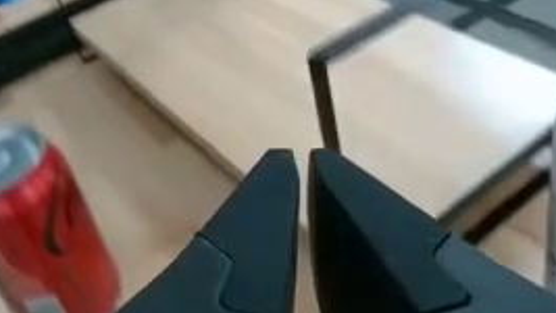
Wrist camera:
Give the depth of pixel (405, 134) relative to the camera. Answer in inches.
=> Roughly 16.7 in
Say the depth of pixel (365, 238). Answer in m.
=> Roughly 0.076 m
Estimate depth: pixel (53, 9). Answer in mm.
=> Roughly 700 mm
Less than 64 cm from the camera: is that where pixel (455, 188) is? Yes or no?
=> Yes
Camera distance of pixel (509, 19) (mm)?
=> Roughly 2013 mm
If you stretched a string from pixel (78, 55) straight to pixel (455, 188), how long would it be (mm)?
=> Roughly 422 mm
